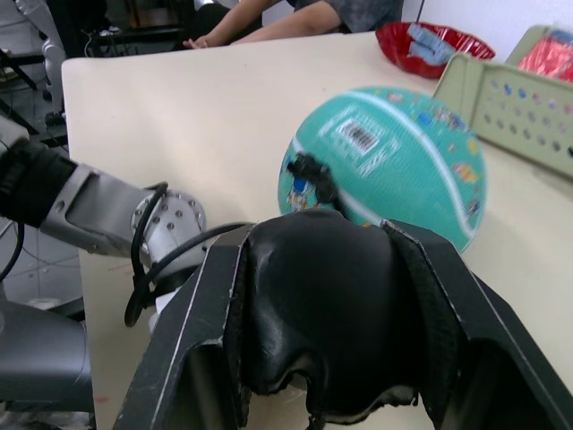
(1) Can you tell how far the spot at pixel (x=546, y=50) is from the camera?
(A) 127.4cm
(B) 58.1cm
(C) 279.3cm
Solution: B
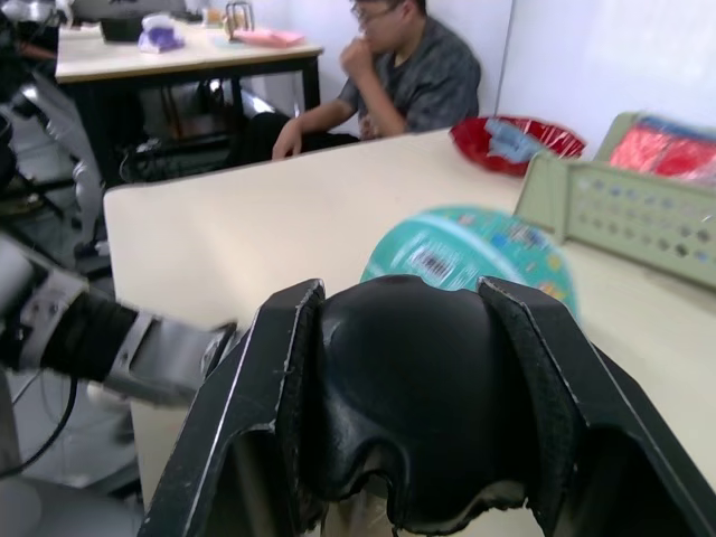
(2) Can you tell how far the handle at pixel (x=408, y=397) is from the camera?
(A) 30.9cm
(B) 6.6cm
(C) 14.3cm
Solution: B
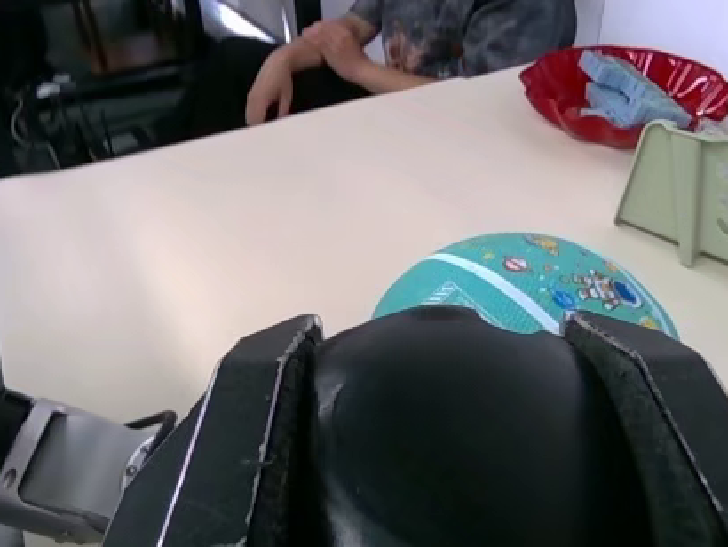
(3) Can you tell how far the spot at pixel (x=6, y=448) is from the camera?
(A) 67.3cm
(B) 32.2cm
Solution: B
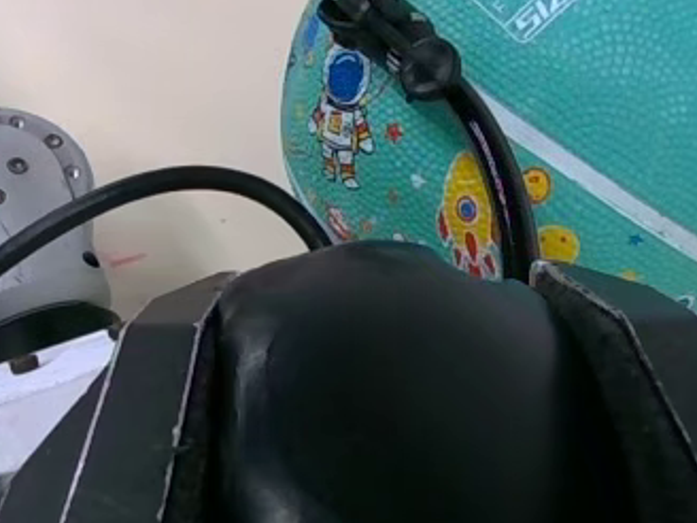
(4) Can you tell how far the black handle at pixel (x=383, y=483) is from the camera?
(A) 6.5cm
(B) 13.1cm
(C) 9.2cm
(D) 18.7cm
Solution: A
